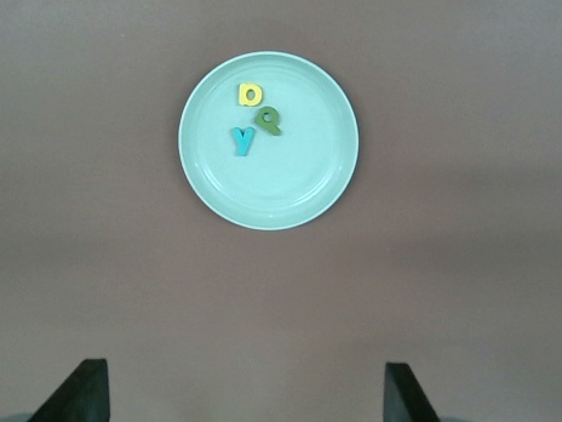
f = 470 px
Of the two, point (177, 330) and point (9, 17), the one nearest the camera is point (9, 17).
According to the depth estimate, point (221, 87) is 51 centimetres from the camera.
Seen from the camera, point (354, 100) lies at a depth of 53 centimetres.
